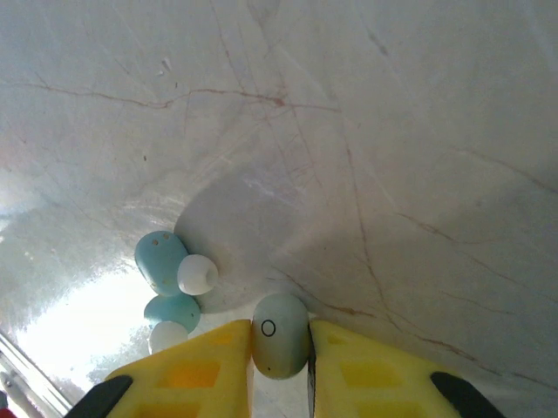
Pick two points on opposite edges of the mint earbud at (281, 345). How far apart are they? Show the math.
Physical size: about 2.2 cm
Edge pixels: (280, 293), (282, 379)
Apparent size = sqrt((282 - 280)^2 + (379 - 293)^2) = 86 px
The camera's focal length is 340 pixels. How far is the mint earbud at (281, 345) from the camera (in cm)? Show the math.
Depth = focal length * physical size / apparent size = 340 * 2.2 / 86 = 8.7 cm
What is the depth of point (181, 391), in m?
0.059
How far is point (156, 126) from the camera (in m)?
0.099
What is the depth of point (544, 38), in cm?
4.9
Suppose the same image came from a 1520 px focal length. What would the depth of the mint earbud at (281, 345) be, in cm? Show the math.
Depth = focal length * physical size / apparent size = 1520 * 2.2 / 86 = 38.9 cm
